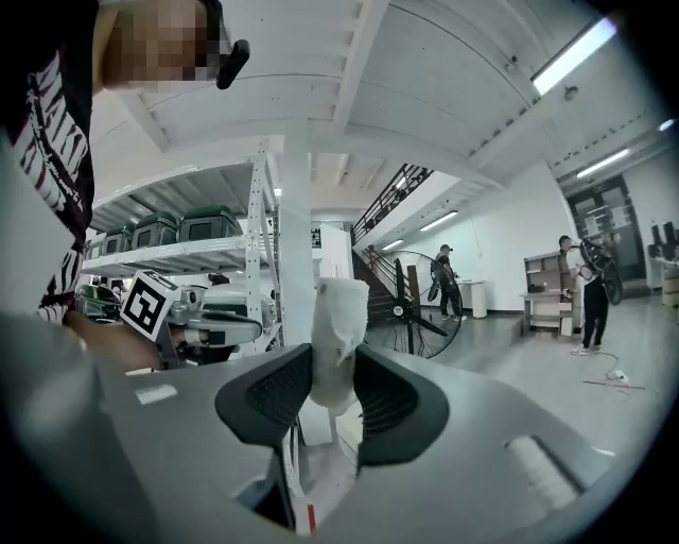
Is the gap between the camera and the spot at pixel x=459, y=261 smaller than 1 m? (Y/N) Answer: N
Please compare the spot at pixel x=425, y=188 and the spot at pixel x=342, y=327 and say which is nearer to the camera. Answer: the spot at pixel x=342, y=327
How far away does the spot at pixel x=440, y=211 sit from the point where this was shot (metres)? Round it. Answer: about 3.5 m
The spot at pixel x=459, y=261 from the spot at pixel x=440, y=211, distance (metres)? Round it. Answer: about 1.3 m
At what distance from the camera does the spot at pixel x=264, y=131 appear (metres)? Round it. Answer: about 1.2 m
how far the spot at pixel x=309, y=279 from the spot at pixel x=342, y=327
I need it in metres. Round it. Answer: about 1.0 m
